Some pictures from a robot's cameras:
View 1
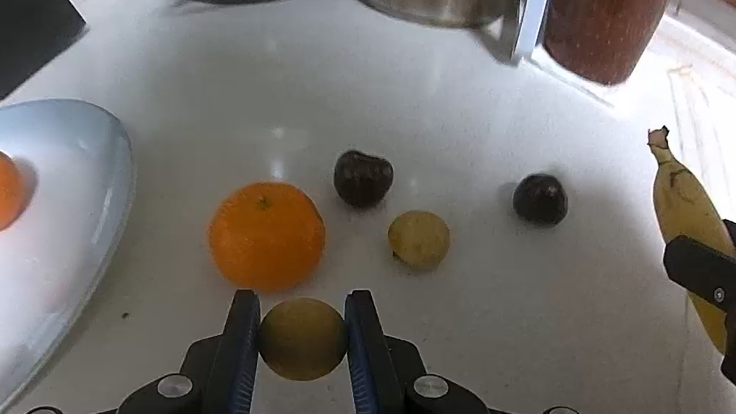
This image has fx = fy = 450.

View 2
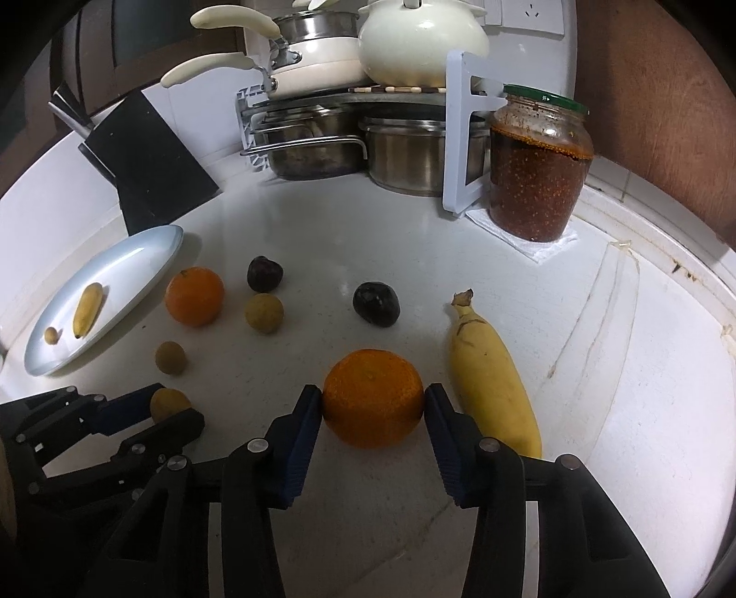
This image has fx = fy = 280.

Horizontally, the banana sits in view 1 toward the right.
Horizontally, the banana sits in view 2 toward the right.
